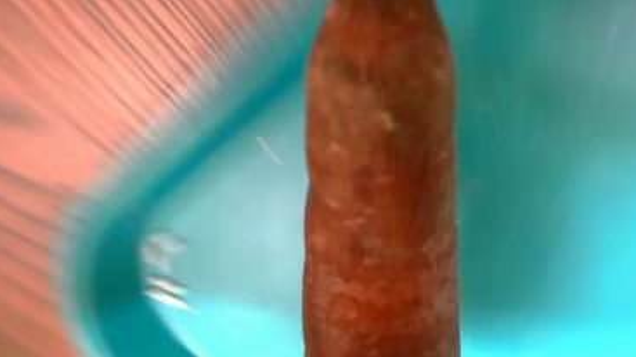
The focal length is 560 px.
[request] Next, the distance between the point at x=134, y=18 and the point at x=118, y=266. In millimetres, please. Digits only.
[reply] 69
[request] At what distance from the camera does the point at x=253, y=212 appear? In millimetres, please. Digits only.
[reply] 146
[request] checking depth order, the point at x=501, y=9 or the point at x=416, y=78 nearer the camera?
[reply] point at x=416, y=78
